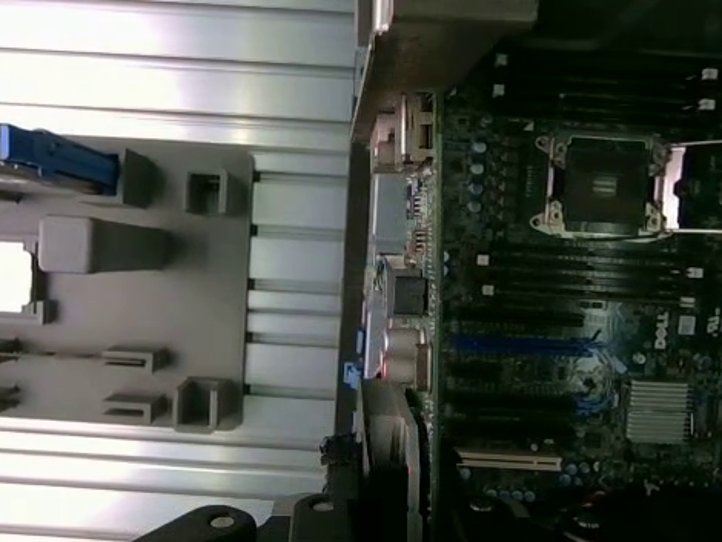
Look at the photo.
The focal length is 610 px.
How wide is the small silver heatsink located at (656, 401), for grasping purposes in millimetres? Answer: 44
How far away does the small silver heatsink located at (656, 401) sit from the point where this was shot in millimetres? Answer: 428
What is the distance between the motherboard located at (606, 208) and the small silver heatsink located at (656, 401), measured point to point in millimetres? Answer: 143
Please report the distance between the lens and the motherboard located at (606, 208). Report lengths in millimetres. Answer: 424
